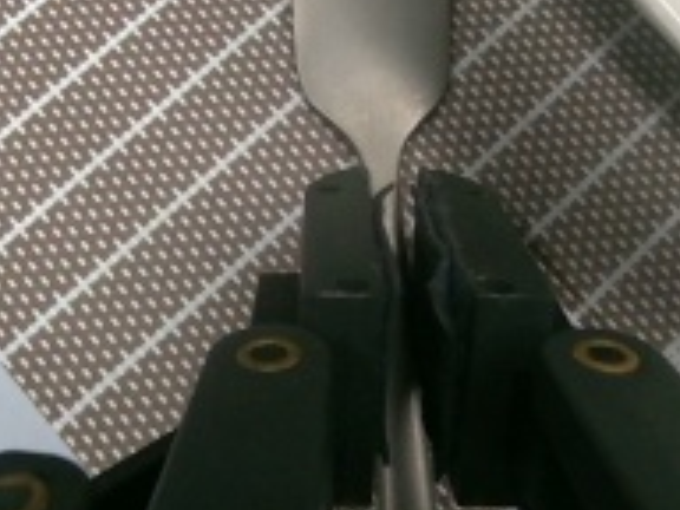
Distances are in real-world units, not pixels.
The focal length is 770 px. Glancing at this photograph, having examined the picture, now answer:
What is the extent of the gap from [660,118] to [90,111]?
0.09 meters

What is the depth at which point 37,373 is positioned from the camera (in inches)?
4.33

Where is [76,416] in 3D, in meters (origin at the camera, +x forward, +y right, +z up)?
(0.110, -0.037, -0.023)

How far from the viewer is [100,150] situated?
0.372 ft

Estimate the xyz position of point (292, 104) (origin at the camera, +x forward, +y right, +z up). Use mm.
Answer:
(114, -7, 23)

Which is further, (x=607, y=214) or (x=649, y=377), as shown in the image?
(x=607, y=214)

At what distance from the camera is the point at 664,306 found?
0.11 metres

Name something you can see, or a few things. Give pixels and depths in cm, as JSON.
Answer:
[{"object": "fork", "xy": [373, 5], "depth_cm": 11.5}, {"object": "striped placemat", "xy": [26, 111], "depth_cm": 11.4}]

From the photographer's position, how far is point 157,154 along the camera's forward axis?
113 millimetres

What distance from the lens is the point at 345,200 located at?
9.0 cm

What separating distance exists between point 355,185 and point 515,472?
0.122 feet

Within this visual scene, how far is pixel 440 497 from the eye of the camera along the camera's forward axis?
9.5 cm

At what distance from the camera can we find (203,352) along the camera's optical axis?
0.11 meters

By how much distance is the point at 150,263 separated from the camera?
0.367ft

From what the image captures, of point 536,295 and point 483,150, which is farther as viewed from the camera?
point 483,150

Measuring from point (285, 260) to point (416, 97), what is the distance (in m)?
0.03
